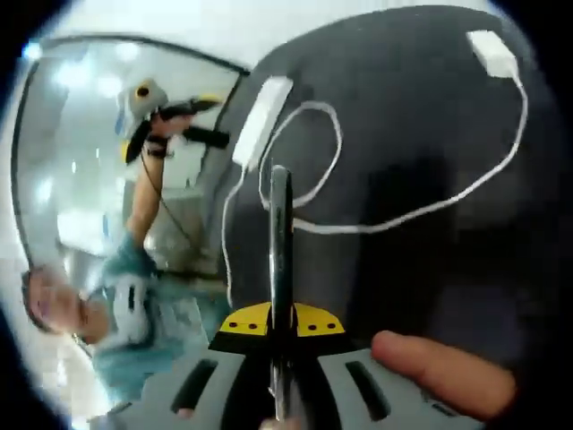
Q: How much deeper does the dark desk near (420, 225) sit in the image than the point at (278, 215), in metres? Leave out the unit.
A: 0.039
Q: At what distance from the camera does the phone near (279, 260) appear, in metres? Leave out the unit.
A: 0.080
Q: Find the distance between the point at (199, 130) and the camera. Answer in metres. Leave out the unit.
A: 0.510
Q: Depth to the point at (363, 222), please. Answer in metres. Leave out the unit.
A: 0.167
